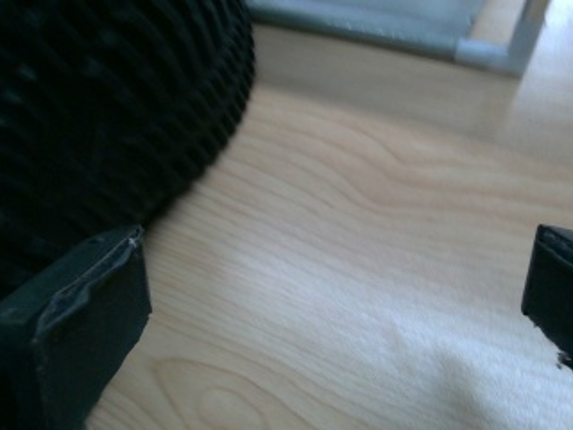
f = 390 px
Q1. Determine whether the point at column 9, row 391 is positioned at a distance of less than 9.9 cm from the camera.
A1. yes

Q2. Distance of the point at column 206, row 51 relative to the point at column 457, row 335 (cm)? Number only.
A2. 15

Q3. What's the as-the-crow-flies distance from the point at column 34, row 27 to the point at column 9, row 391 (cm)? Number only.
A3. 10

Q4. From where this photo was taken, how far away is the point at column 237, row 22 (cm)? Number only.
A4. 20

